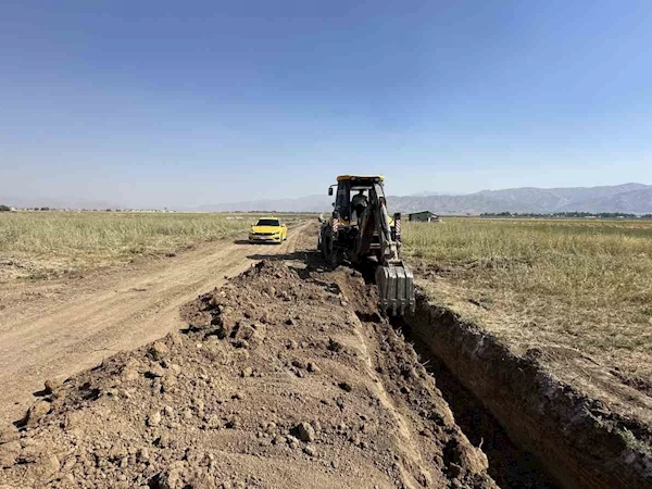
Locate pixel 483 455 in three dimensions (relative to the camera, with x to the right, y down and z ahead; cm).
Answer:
(178, 240, 478)

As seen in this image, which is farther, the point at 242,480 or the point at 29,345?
the point at 29,345

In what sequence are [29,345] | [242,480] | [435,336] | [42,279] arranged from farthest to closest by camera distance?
1. [42,279]
2. [435,336]
3. [29,345]
4. [242,480]

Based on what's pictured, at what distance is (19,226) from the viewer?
24.2m

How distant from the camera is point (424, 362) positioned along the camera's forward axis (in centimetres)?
801

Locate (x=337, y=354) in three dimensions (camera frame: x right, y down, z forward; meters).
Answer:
(0.17, 1.60, 6.13)

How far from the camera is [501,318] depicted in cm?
791

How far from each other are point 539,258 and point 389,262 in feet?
34.4

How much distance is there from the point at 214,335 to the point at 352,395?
2317mm

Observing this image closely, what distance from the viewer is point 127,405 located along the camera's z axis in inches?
149

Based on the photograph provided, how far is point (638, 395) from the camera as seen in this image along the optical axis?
15.7 feet

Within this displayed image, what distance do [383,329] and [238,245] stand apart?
1579 cm

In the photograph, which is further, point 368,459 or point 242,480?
point 368,459

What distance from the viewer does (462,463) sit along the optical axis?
14.6 ft

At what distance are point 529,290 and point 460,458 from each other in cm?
710

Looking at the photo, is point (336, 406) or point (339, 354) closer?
point (336, 406)

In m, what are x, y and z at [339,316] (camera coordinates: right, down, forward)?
(0.27, 1.42, 8.28)

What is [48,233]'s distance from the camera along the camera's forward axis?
2140 centimetres

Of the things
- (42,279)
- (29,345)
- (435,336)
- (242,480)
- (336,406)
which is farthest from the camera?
(42,279)

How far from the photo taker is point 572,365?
564 cm

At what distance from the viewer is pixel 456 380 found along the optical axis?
7.20m

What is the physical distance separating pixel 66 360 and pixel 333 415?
3.65 meters

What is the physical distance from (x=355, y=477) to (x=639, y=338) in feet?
19.0
